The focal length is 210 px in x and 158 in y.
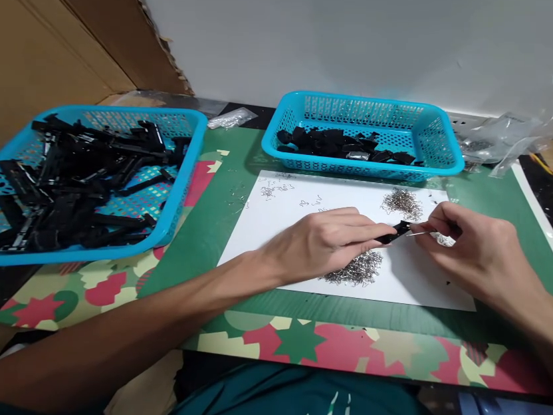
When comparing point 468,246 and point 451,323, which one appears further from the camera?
point 451,323

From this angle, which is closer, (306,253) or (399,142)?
(306,253)

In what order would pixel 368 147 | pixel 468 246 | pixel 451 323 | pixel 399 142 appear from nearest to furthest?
1. pixel 468 246
2. pixel 451 323
3. pixel 368 147
4. pixel 399 142

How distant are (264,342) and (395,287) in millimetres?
154

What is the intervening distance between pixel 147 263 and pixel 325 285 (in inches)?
8.11

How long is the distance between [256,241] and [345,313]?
5.72 inches

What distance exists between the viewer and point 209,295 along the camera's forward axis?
0.207 metres

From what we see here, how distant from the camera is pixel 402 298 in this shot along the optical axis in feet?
0.738

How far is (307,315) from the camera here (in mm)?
234

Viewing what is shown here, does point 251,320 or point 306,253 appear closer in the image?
point 306,253

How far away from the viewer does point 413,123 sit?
1.134 feet

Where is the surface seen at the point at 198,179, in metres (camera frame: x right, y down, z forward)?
(-0.112, -0.057, 0.345)

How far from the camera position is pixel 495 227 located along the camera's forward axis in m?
0.149

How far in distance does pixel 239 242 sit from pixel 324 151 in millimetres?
196

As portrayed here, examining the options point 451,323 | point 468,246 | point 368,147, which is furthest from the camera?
point 368,147

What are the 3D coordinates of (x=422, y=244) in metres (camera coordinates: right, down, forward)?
(0.160, 0.056, 0.211)

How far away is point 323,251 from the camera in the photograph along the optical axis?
189 millimetres

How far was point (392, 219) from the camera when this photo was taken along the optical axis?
0.907 ft

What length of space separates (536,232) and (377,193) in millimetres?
241

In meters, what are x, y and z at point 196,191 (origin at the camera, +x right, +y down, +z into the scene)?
(-0.110, -0.031, 0.332)

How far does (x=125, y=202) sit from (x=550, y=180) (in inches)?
26.36

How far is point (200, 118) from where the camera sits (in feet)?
1.061

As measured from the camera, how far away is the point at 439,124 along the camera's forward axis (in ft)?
0.980
